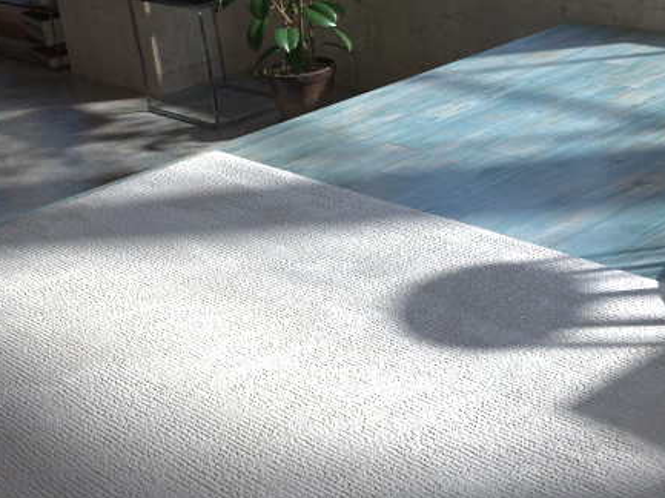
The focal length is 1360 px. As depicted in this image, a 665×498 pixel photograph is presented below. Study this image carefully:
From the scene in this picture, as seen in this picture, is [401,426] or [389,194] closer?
[401,426]

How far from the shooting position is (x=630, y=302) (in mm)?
2836

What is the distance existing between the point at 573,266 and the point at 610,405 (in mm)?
630

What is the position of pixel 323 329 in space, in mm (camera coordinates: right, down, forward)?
(-19, 172, 2915)

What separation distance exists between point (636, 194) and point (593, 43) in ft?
5.02

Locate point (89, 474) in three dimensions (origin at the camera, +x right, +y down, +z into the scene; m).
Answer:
(-0.44, 0.41, 2.49)

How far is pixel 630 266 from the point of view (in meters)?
3.01

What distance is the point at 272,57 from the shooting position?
6.87 metres

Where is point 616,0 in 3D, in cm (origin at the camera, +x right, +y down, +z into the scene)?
(105, -91, 497)

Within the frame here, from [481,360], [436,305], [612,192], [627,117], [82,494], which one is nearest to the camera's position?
[82,494]

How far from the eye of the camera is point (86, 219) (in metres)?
3.78

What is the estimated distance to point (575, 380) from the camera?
256 cm

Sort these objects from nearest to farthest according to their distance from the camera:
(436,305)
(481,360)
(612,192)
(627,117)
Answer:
(481,360) < (436,305) < (612,192) < (627,117)

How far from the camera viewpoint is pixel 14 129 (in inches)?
256

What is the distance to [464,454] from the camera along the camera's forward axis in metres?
2.37

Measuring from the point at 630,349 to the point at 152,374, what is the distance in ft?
3.18

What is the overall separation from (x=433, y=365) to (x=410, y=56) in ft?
11.4

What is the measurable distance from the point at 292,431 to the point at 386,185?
1.32m

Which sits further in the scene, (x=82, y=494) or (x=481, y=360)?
(x=481, y=360)

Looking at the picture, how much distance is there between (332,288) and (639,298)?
0.70 metres

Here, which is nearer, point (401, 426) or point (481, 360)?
point (401, 426)

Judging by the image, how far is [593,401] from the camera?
2.48m

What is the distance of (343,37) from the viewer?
5736mm
